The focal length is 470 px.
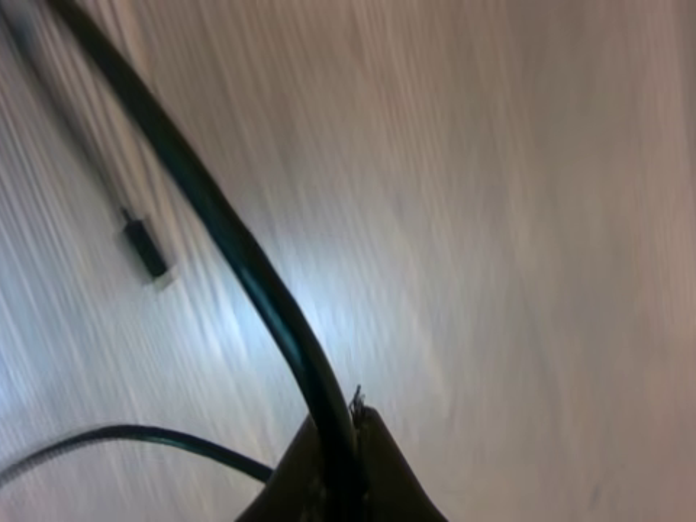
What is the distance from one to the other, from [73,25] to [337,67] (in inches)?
5.55

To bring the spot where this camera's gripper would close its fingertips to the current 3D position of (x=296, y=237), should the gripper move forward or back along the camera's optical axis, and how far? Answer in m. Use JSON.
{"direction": "forward", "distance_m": 0.197}

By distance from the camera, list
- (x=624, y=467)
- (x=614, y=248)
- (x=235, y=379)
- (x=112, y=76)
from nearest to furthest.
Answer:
(x=112, y=76), (x=235, y=379), (x=614, y=248), (x=624, y=467)

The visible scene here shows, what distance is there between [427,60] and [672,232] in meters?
0.25

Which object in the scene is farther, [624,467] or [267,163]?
[624,467]

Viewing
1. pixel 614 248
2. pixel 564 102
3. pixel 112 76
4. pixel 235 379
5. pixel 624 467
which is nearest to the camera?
pixel 112 76

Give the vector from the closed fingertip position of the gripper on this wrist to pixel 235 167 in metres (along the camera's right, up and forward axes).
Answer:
(-0.065, 0.088, 0.180)

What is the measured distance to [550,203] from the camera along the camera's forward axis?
0.34 meters

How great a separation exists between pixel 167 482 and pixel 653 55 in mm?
451

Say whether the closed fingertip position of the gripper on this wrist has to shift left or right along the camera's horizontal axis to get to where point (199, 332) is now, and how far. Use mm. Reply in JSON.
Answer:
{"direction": "left", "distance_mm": 90}

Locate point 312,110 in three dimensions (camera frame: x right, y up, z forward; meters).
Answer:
(-0.021, 0.090, 0.282)

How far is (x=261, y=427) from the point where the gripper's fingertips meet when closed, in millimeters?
232

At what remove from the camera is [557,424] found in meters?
0.38

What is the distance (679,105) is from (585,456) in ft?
0.96

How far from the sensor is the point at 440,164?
311 mm

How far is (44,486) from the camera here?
0.28m

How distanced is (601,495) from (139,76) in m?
0.48

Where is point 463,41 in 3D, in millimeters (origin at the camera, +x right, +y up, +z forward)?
(74, 141, 301)

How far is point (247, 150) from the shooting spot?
10.85 inches

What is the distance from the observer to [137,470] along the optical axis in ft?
0.95

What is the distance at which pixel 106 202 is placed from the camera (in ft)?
0.85

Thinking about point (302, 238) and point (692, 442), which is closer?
point (302, 238)

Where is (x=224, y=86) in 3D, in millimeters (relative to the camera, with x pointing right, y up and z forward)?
(-70, 99, 266)

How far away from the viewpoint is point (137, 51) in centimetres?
25.1

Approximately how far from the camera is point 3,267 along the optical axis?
251 mm

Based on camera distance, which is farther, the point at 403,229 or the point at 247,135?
the point at 403,229

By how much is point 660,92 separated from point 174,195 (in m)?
0.36
